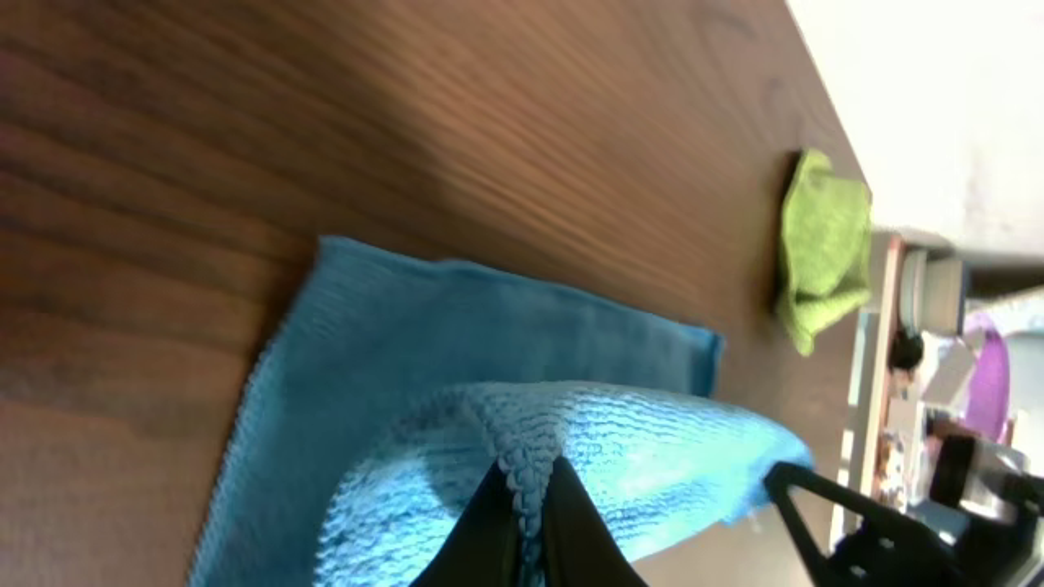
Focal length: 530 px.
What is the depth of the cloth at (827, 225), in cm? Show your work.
True size ≈ 15.6 cm
Endpoints: (822, 329), (831, 165)
Apparent size = sqrt((831 - 822)^2 + (329 - 165)^2) = 164 px
Distance from the camera = focal length * true size / apparent size = 530 * 15.6 / 164 = 50.4 cm
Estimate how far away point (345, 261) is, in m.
0.156
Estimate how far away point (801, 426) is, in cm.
62.0
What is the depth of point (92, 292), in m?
0.113
